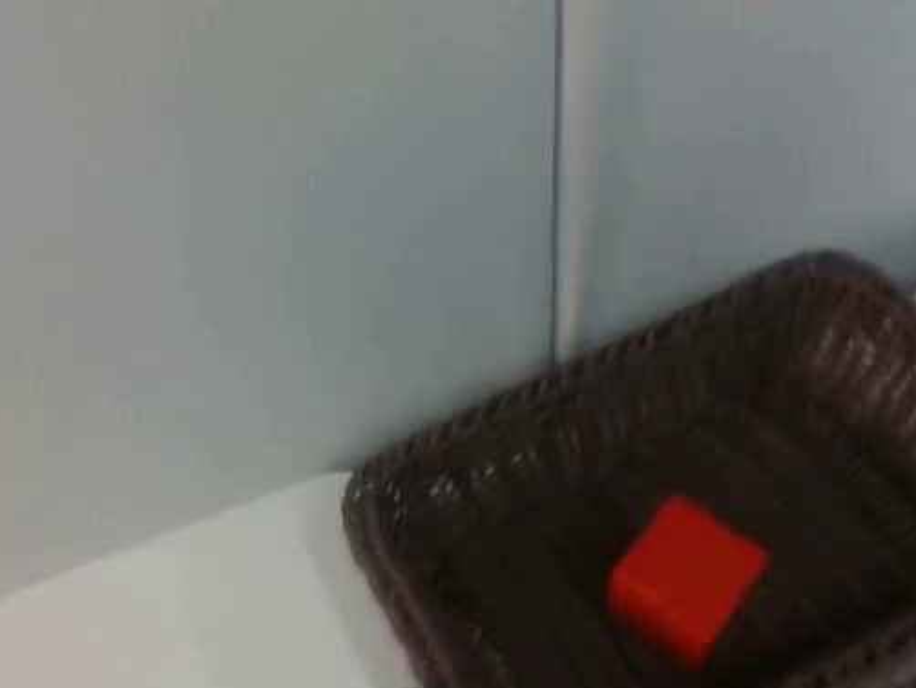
How wide is the red cube from the gripper's point of view (millimetres)? A rough figure will do.
50 mm.

How far back from the lens is the red cube (millimetres)? A rough figure will do.
471 mm.

